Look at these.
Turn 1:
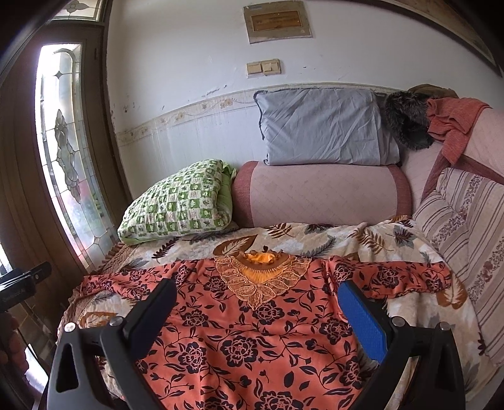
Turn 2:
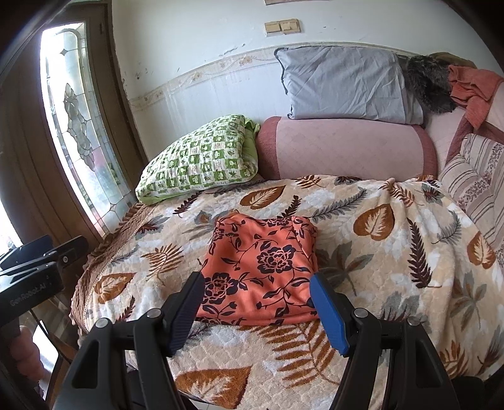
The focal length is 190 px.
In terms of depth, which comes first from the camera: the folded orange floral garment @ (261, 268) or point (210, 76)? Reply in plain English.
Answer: Pretty sure it's the folded orange floral garment @ (261, 268).
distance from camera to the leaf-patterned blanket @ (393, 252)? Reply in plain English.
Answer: Looks like 35.8 centimetres.
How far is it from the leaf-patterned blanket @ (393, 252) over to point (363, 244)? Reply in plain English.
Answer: I'd say 8.1 centimetres.
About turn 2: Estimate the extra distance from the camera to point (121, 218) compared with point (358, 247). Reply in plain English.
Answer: 61.5 centimetres.
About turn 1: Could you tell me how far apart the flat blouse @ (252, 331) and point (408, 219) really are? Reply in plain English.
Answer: They're about 74.8 centimetres apart.
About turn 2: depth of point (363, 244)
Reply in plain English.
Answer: Looks like 40.4 centimetres.
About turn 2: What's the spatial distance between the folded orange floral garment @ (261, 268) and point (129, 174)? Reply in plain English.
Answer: Somewhere around 117.2 centimetres.
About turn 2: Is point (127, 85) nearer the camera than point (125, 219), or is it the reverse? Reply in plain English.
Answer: Point (125, 219) is in front.
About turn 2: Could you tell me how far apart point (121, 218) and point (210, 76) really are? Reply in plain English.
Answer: About 100.2 centimetres, straight-line.
